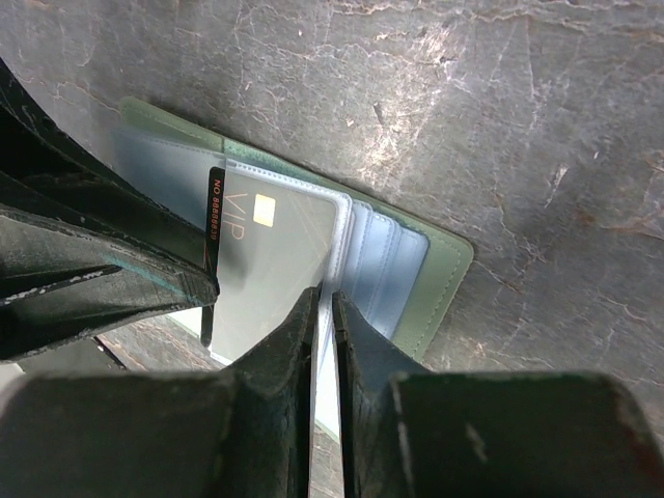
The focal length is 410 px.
- nearer of point (505,51) and point (323,191): point (505,51)
- point (286,273) observed depth: 15.9 cm
- point (60,191) depth estimate: 14.9 cm
- estimated depth of point (415,134): 12.7 cm
- point (505,51)–point (415,134) distance: 3.3 cm
- point (398,74) observed depth: 12.3 cm
- point (441,51) camera distance: 11.5 cm
